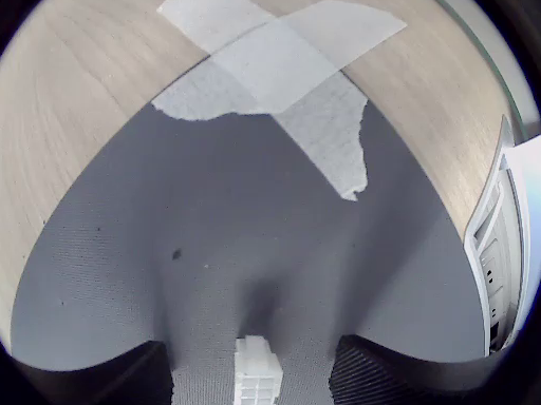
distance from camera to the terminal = 61 millimeters
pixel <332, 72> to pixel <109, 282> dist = 100 millimeters
